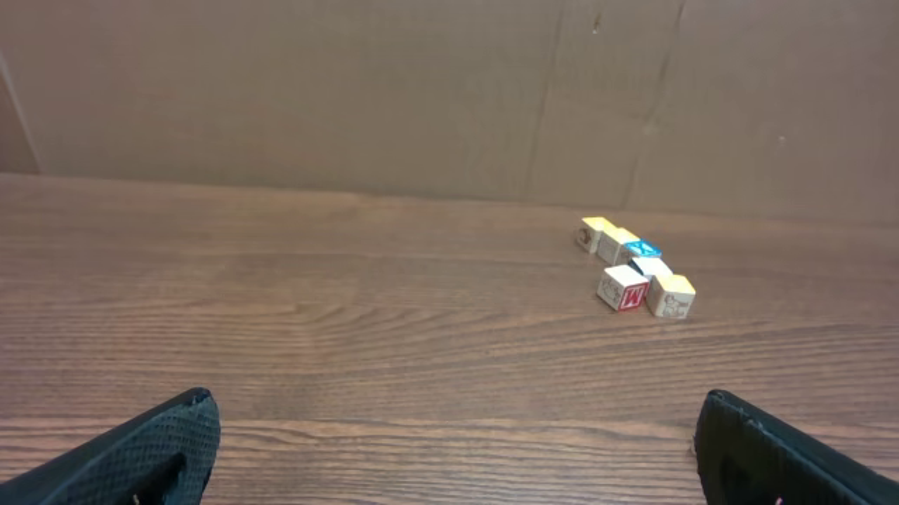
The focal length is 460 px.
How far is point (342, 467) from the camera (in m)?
0.264
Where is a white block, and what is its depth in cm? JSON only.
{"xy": [672, 293], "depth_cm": 41.2}
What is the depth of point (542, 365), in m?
0.355
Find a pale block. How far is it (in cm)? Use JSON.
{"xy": [622, 288], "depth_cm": 41.6}
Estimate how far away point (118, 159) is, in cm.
59.1
